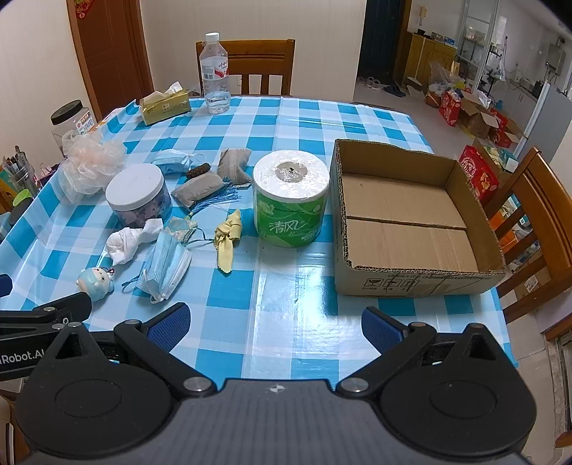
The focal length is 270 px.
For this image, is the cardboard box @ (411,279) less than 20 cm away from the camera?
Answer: No.
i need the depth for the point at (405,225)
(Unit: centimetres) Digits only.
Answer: 39.4
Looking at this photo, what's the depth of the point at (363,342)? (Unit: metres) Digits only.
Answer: 0.298
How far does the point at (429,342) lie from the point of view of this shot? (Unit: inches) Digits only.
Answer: 2.9
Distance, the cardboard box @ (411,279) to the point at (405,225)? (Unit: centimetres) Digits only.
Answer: 13.8
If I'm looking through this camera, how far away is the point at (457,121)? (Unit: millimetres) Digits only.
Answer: 2400
